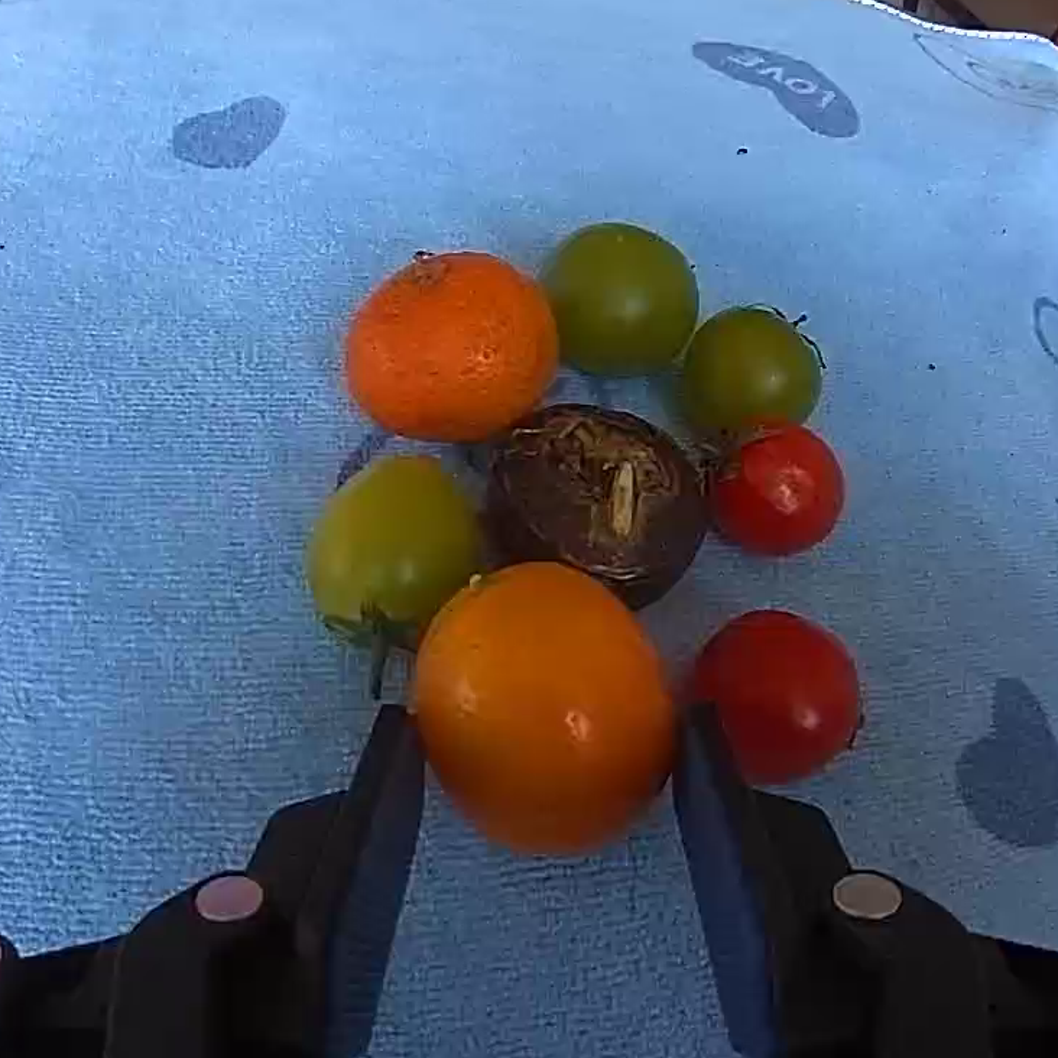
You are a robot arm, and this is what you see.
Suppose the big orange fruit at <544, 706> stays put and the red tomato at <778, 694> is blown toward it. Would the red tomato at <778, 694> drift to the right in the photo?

no

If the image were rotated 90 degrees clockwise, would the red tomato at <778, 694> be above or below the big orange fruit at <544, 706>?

below

